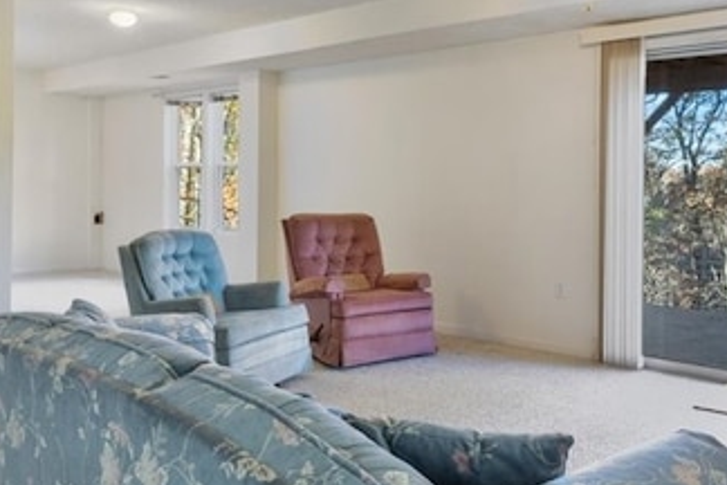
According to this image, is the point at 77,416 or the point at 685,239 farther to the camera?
the point at 685,239

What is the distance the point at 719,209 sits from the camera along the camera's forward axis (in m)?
4.67

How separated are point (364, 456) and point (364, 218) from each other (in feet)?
15.6

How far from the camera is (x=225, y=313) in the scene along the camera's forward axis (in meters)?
4.80

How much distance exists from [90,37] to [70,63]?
6.26 ft

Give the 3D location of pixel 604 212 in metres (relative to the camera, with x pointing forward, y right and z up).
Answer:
(5.05, 1.64, 0.21)

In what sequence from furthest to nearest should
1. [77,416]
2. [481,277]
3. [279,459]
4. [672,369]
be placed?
[481,277]
[672,369]
[77,416]
[279,459]

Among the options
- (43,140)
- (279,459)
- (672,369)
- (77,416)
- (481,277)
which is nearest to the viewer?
(279,459)

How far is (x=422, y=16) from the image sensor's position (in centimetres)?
534

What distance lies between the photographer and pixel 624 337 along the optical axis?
4.95 metres

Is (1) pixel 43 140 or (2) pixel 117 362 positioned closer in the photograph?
(2) pixel 117 362

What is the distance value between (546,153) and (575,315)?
1.20 meters

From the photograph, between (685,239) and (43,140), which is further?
(43,140)

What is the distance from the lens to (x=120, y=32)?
712 cm

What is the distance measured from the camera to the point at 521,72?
5619 mm

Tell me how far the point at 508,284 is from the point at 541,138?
3.75 ft

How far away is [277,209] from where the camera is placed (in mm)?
7839

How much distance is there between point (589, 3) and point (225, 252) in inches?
199

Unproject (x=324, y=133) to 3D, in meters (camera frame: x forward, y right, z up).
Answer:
(7.33, -0.35, 1.03)

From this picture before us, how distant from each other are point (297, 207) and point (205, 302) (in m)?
3.48

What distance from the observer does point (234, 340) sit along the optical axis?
4.23 meters

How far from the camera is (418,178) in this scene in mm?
6471

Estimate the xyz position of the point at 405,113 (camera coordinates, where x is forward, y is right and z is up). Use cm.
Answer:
(655, 37, 110)
